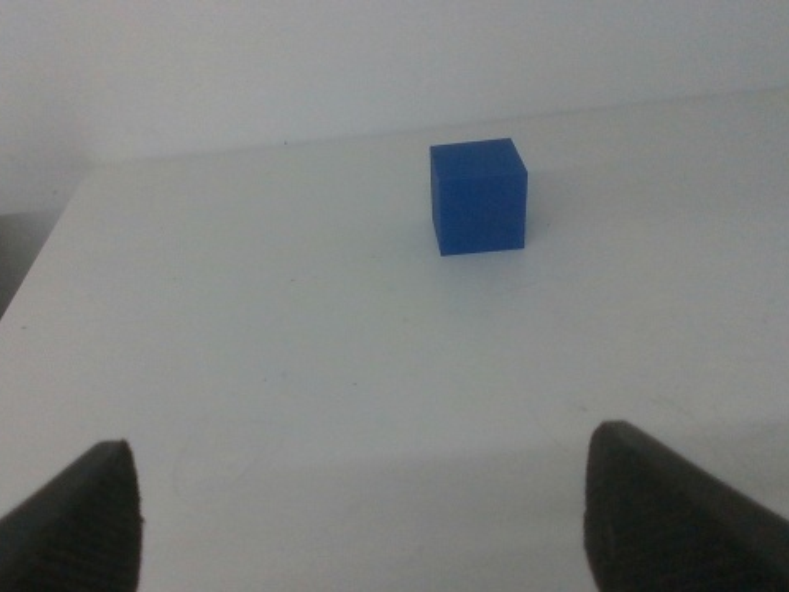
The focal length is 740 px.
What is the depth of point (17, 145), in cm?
62.6
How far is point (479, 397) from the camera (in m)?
0.343
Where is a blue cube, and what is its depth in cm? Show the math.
Pixel: (477, 166)
Endpoints: (475, 141), (485, 251)
Size in the image = √((485 - 475)² + (251 - 141)²) = 110 px
Real size ≈ 6.8 cm
Depth = focal length · real size / size in the image = 740 · 6.8 / 110 = 45.7 cm
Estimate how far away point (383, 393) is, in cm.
35.4
